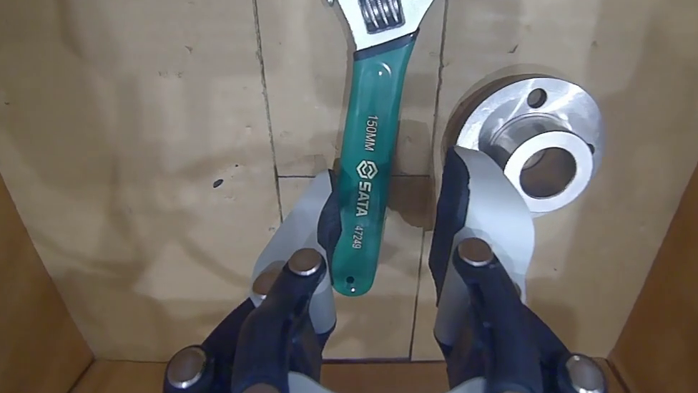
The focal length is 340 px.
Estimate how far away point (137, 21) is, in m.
0.109
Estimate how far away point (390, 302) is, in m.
0.163
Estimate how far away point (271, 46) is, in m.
0.115
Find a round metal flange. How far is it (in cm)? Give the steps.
Location: (539, 127)
Endpoints: (488, 92), (590, 179)
Size in the image = √((590 - 488)² + (179 - 92)²) = 134 px
Real size ≈ 4.8 cm
Distance from the camera = focal length · real size / size in the image = 340 · 4.8 / 134 = 12.2 cm
